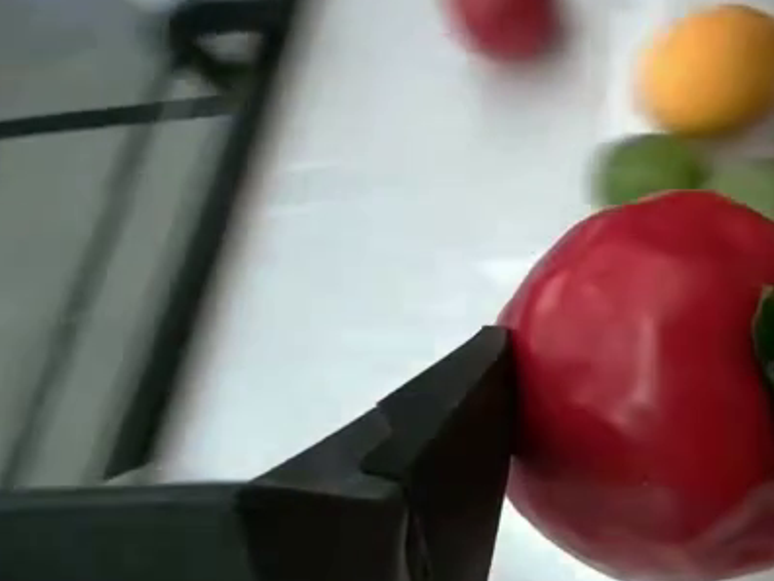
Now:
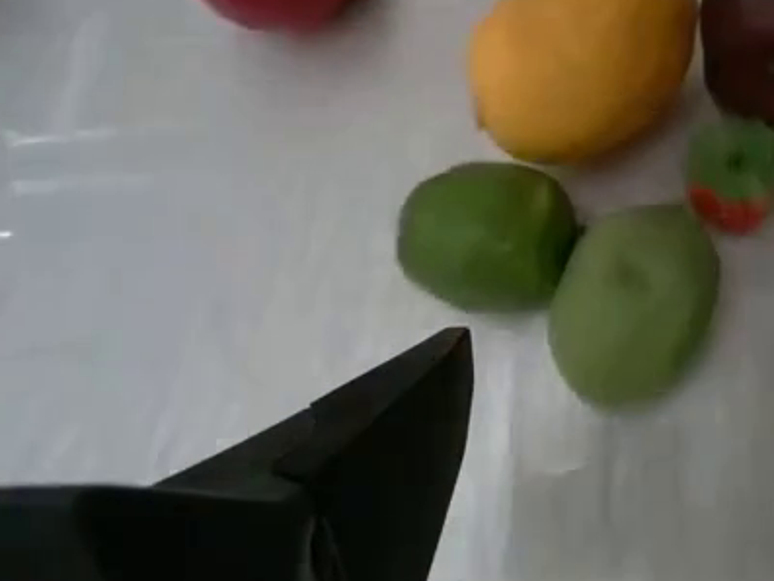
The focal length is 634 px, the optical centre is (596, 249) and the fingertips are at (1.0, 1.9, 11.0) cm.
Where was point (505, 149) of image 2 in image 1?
[663, 125]
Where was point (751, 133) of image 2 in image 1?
out of view
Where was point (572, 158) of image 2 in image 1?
[707, 129]
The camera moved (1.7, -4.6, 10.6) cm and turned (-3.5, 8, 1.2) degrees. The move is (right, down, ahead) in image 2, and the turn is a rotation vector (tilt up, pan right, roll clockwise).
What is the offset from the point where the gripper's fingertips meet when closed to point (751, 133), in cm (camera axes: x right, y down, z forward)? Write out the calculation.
Same point in image 1: out of view, so can't triangulate
Estimated depth ≈ 18.2 cm
Right of the camera = (x - centre x) × depth / focal length = (751 - 596) × 18.2 / 634 = 4.4 cm
Down from the camera = (y - centre y) × depth / focal length = (133 - 249) × 18.2 / 634 = -3.3 cm
Offset = (right, down, depth) - fingertips = (4.4, -3.3, 18.2) - (1.0, 1.9, 11.0) = (3.4, -5.2, 7.2) cm
Between the fingers? no
